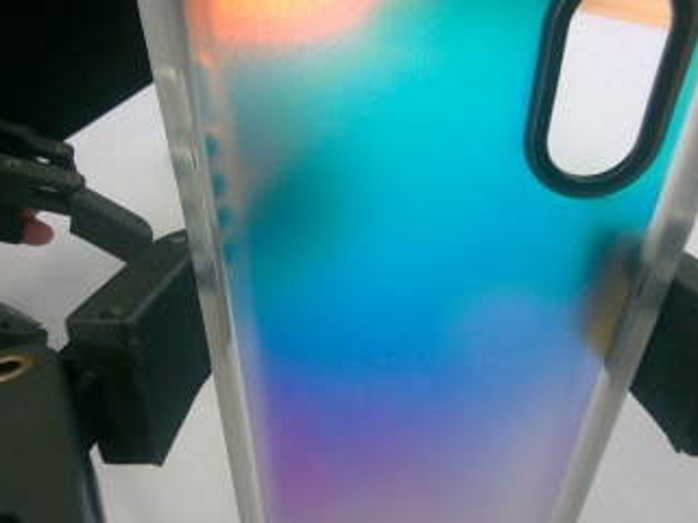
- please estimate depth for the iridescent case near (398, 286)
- 0.07 meters
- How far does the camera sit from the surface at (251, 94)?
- 0.06 meters
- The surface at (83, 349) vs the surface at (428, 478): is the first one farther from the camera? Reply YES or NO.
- NO
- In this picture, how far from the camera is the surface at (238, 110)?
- 0.06 meters
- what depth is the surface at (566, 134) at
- 0.28 meters
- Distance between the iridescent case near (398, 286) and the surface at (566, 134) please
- 0.25 meters
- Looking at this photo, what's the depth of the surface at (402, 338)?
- 0.08 meters
